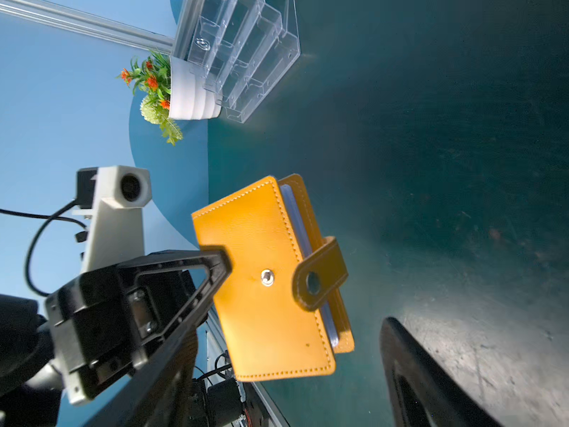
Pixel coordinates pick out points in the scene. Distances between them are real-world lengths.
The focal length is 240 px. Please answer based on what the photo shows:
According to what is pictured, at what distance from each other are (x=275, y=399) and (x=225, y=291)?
329 millimetres

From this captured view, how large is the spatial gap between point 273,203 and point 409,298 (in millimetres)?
136

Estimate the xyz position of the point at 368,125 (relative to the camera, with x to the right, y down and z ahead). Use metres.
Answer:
(0.076, -0.076, 0.216)

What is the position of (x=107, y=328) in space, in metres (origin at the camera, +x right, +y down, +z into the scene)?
(-0.109, 0.066, 0.151)

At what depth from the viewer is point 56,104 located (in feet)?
1.823

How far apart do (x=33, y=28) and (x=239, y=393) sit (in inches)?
34.89

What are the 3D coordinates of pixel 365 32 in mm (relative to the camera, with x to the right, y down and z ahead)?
(75, -156, 212)

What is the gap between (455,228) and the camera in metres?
0.163

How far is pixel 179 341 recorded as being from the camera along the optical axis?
0.085 m

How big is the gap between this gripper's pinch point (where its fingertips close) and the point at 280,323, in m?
0.045

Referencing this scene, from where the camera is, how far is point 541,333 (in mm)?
134

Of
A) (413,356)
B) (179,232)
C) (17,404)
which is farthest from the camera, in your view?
(179,232)

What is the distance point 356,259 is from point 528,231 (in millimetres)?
125

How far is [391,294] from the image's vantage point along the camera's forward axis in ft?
0.680

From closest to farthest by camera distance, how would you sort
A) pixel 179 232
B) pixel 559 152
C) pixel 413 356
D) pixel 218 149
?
pixel 413 356 < pixel 559 152 < pixel 218 149 < pixel 179 232

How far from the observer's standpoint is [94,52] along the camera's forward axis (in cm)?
58.4

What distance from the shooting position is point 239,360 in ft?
0.511

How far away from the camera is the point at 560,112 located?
0.119m

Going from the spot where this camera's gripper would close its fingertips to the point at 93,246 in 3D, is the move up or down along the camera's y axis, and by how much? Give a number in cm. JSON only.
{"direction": "up", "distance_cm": 2.2}

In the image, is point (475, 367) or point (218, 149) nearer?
point (475, 367)

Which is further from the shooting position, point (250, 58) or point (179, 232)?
point (179, 232)

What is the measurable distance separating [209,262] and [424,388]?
124 mm

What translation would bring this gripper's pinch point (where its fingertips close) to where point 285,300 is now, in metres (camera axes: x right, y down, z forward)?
(0.003, 0.002, 0.041)

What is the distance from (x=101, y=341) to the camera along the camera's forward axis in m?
0.146

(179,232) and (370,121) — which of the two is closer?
(370,121)

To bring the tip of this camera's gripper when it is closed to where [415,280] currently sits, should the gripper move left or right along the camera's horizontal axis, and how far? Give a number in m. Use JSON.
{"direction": "right", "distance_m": 0.103}

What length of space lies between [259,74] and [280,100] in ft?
0.187
